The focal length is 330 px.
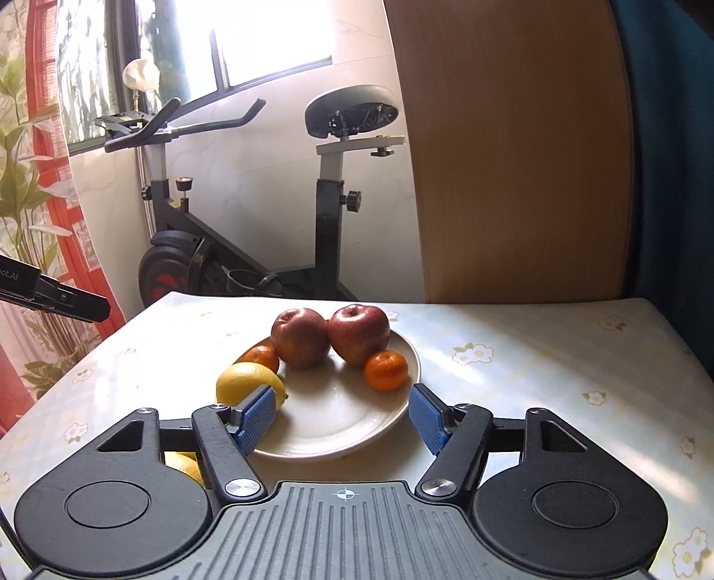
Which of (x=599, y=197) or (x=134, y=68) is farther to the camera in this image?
(x=134, y=68)

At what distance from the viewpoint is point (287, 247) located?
118.4cm

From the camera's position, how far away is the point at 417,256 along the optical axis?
107.0 centimetres

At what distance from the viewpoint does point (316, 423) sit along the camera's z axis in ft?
0.93

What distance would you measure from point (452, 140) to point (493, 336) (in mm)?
239

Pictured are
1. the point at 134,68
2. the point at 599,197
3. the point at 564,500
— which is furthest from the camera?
the point at 134,68

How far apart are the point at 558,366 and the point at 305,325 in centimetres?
26.1

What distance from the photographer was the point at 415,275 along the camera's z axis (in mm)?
1107

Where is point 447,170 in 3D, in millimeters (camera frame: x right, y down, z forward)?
(129, -177, 375)

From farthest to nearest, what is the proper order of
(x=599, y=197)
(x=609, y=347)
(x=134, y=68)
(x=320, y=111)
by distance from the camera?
(x=134, y=68)
(x=320, y=111)
(x=599, y=197)
(x=609, y=347)

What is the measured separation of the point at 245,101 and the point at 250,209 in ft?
1.33

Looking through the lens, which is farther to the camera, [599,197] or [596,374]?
[599,197]

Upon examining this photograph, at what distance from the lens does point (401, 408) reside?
252 mm

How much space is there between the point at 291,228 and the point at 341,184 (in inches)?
17.23

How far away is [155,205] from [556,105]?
108.0cm

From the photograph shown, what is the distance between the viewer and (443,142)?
357 millimetres

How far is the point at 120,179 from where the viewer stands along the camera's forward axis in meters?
1.07

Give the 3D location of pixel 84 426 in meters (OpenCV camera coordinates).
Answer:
(-0.328, 0.143, 0.309)

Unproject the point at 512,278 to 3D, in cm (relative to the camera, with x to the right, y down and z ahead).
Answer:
(23.1, -4.7, 41.7)

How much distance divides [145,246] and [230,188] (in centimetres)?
48.1

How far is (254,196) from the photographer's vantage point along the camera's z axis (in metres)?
1.12

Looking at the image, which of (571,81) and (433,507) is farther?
(571,81)

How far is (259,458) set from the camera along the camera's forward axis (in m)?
0.26
